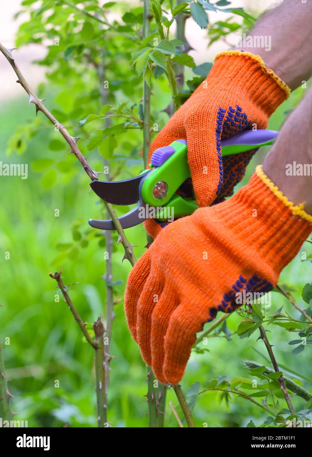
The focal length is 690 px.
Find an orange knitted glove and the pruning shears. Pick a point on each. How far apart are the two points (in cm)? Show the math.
Orange knitted glove: pixel (220, 120), depth ≈ 64.6 cm
Pruning shears: pixel (166, 181), depth ≈ 63.9 cm
Offset across the image ≈ 7.7 cm
Depth offset = 64.6 − 63.9 = 0.7 cm
Total distance = √(offset across the image² + depth offset²) = √(7.7² + 0.7²) = 7.7 cm
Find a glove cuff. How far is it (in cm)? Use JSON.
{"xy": [262, 226], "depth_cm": 55.9}
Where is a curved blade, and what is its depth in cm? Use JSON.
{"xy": [124, 218], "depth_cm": 63.6}
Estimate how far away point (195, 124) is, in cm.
64.1
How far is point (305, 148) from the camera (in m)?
0.560
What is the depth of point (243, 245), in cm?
55.2
